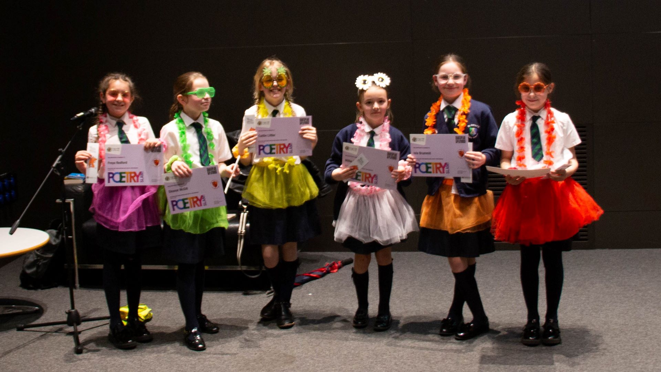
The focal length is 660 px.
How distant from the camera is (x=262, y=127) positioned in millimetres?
3381

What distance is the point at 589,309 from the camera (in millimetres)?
3842

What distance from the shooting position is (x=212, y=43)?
5.37 meters

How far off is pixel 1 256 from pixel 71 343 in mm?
621

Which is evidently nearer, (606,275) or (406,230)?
(406,230)

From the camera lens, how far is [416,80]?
5.29 m

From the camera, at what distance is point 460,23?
204 inches

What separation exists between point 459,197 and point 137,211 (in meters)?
1.63

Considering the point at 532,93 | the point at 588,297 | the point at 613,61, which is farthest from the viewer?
the point at 613,61

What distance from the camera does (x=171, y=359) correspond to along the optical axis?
3.33 meters

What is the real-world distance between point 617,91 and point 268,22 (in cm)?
279

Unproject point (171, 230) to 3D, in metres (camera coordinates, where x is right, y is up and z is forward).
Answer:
(-0.82, -0.23, 3.40)

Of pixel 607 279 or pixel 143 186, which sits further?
pixel 607 279

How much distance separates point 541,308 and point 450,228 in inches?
39.1

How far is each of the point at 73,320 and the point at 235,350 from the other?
0.95 meters

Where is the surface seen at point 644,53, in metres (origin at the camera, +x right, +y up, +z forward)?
(2.41, 1.02, 5.07)

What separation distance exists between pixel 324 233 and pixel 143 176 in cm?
241

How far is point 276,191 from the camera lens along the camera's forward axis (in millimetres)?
3541

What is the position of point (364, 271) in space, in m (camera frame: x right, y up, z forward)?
(0.19, -0.47, 3.64)

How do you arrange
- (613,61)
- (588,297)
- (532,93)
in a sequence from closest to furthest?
(532,93) → (588,297) → (613,61)

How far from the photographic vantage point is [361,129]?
3.53 metres

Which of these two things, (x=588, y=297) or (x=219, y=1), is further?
(x=219, y=1)

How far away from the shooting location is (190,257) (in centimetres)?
337
